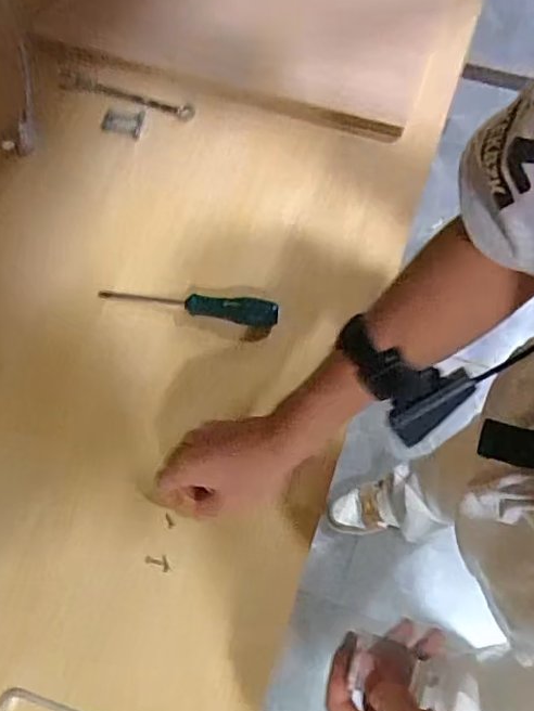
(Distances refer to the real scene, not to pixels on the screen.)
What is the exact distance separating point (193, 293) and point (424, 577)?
89.3cm

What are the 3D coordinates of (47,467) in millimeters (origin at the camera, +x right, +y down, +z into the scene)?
(-213, 109, 606)

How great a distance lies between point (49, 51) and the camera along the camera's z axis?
756 millimetres

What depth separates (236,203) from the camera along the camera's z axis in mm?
728

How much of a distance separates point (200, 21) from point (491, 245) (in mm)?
927

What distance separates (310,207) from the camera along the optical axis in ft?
2.32

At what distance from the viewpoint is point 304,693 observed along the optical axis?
1169 millimetres

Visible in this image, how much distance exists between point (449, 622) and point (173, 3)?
1.25 metres

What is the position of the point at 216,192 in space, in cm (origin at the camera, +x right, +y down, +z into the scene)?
(-6.0, -19.4, 73.6)

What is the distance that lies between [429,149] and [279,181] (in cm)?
18.6

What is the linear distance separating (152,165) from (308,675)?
3.150 feet

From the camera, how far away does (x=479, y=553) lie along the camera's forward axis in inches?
23.14

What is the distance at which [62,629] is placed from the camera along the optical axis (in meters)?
0.56

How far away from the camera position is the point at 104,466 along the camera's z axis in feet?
1.98

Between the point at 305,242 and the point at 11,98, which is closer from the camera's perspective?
the point at 305,242

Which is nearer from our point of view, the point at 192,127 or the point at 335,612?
the point at 192,127

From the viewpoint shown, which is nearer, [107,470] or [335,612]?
[107,470]

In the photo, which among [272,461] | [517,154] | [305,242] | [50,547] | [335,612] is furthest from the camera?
[335,612]

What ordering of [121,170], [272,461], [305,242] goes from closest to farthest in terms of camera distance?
1. [272,461]
2. [305,242]
3. [121,170]

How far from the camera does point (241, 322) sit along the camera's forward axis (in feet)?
2.12

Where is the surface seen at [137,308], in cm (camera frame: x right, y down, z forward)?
(-13.7, -5.0, 65.9)

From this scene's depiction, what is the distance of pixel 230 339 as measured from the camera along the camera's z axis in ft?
2.12

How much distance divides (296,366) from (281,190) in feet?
0.72
